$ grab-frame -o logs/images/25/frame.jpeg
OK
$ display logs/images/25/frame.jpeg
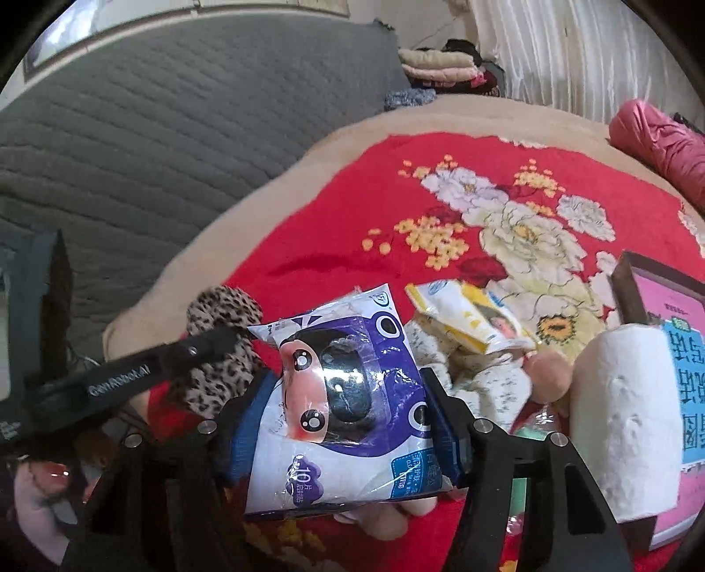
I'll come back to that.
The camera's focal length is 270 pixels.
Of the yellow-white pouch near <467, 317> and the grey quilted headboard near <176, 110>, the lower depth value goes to the yellow-white pouch.
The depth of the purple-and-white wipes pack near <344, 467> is 8.1 cm.
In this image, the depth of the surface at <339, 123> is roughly 82.8 cm.
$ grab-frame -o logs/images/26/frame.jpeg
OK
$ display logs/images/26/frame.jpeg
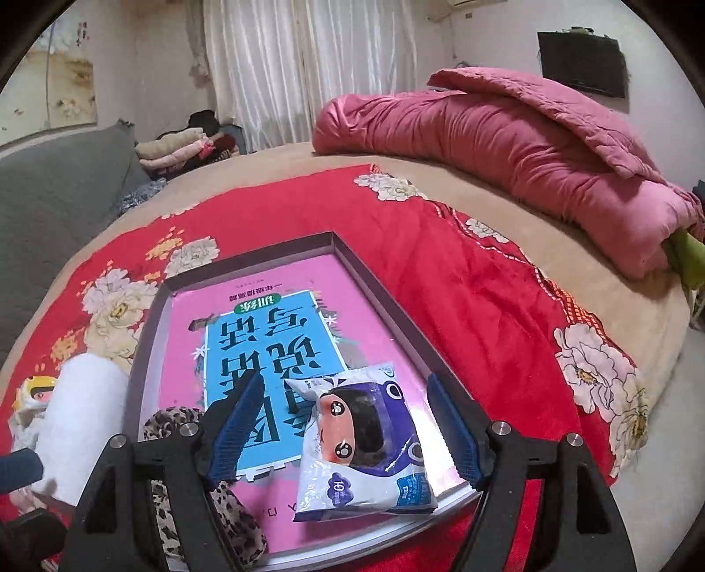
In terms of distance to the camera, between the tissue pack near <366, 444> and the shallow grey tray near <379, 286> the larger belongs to the shallow grey tray.
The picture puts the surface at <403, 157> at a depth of 84.6 cm.
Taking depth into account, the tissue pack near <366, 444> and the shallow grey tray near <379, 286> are 13.8 cm apart.
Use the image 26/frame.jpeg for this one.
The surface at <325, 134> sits 93.6 cm from the camera.
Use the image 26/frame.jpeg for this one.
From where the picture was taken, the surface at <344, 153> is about 97.3 cm away.
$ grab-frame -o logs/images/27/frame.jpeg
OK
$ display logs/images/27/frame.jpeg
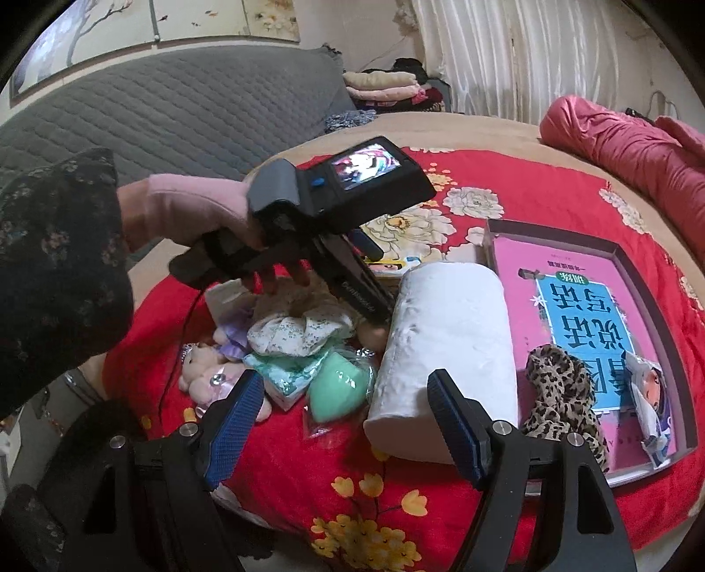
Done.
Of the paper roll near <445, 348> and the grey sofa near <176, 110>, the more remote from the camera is the grey sofa.
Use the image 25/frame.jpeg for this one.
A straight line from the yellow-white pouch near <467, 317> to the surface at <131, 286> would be 52.3 cm long.
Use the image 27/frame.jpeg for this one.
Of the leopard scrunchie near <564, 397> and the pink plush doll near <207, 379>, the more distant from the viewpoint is the pink plush doll.
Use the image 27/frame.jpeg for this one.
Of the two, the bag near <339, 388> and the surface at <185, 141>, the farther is the surface at <185, 141>.
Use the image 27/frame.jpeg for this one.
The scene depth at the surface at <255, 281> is 23.4 cm.
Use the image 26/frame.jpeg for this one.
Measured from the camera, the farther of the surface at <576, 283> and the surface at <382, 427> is the surface at <576, 283>.
